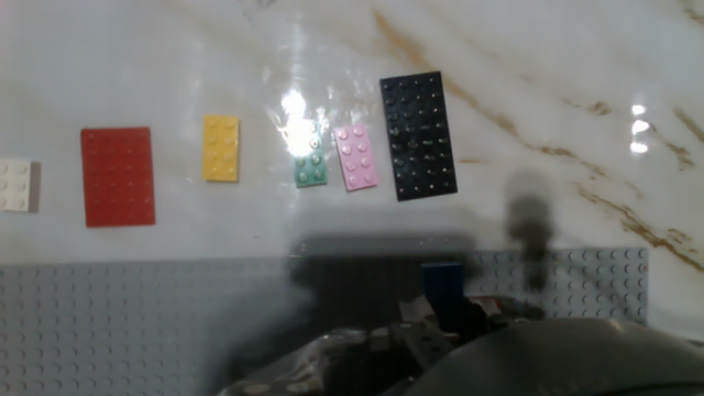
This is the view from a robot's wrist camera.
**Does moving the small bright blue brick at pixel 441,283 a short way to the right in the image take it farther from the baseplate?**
yes

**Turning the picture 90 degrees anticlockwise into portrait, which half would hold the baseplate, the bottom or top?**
bottom

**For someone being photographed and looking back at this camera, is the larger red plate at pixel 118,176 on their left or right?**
right

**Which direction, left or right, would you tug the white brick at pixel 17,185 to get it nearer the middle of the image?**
right

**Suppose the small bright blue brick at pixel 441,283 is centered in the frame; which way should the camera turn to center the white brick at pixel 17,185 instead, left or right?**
left

